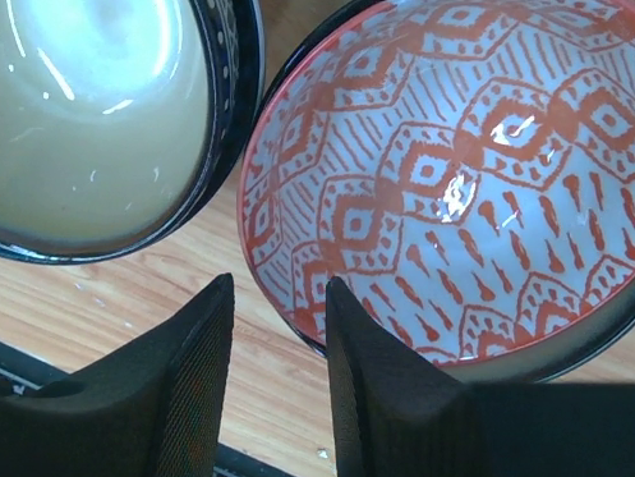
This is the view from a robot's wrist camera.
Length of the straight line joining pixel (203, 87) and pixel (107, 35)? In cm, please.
6.7 cm

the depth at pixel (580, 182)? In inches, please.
6.6 in

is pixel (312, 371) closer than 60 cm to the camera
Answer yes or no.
yes

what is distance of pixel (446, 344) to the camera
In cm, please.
17.7 cm

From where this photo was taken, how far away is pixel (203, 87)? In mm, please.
120 mm

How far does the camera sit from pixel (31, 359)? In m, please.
0.263 m

